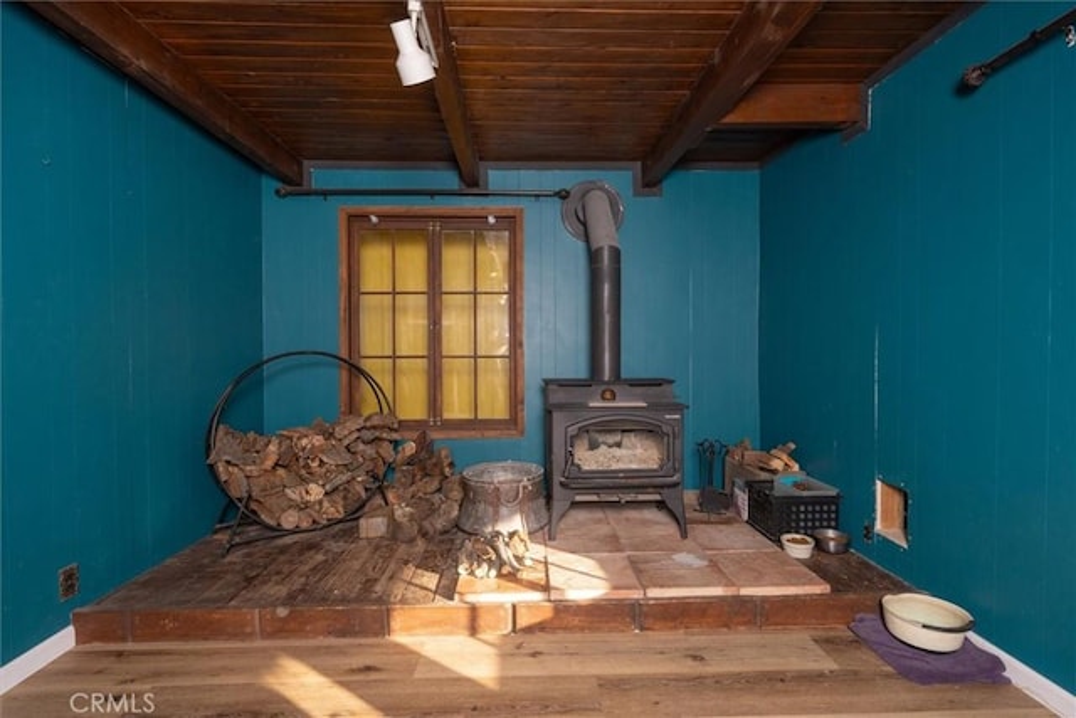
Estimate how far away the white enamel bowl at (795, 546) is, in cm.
248.4
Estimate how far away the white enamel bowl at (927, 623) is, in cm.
192.0
